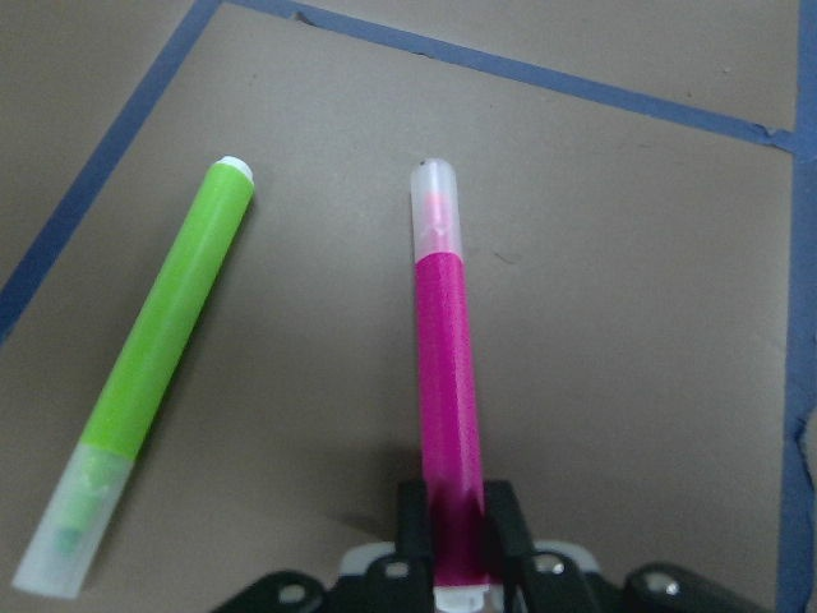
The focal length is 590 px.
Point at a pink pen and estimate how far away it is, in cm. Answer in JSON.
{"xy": [448, 408], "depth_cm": 15.9}
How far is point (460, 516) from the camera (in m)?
0.146
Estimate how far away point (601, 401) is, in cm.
18.0
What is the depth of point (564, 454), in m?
0.173
